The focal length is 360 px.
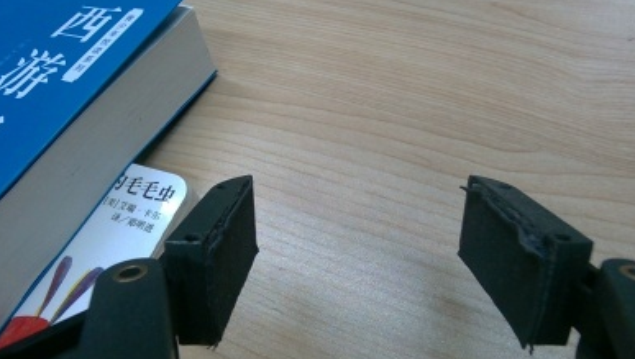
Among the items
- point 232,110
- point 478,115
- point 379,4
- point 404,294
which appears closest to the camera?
point 404,294

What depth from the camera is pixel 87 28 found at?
0.15 metres

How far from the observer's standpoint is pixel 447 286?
12.5 centimetres

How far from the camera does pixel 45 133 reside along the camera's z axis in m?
0.12

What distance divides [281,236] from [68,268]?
0.265ft

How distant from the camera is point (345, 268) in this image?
13.3cm

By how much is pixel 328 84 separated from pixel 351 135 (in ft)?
0.11

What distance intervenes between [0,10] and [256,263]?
0.575 feet

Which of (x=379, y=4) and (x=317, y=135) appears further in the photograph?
(x=379, y=4)

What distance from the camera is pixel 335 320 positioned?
0.407 ft

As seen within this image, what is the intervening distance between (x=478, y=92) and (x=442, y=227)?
7.2 centimetres

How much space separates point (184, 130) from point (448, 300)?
14.2 centimetres

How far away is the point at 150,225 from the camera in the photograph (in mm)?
141

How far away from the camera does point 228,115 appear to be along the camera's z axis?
0.593ft

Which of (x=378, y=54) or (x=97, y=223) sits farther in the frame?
(x=378, y=54)

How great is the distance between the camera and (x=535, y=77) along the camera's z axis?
0.17 m

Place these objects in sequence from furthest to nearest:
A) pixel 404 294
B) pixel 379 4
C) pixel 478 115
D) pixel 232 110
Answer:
pixel 379 4 → pixel 232 110 → pixel 478 115 → pixel 404 294

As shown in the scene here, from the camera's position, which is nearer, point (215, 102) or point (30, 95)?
point (30, 95)

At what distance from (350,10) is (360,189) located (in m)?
0.12

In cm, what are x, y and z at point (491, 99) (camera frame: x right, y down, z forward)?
(8.1, -3.7, 16.3)

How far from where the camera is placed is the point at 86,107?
0.432 feet

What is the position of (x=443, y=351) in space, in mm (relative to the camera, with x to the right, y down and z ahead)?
(41, 56, 115)

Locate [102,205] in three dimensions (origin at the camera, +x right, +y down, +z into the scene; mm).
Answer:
(-88, 11, 149)
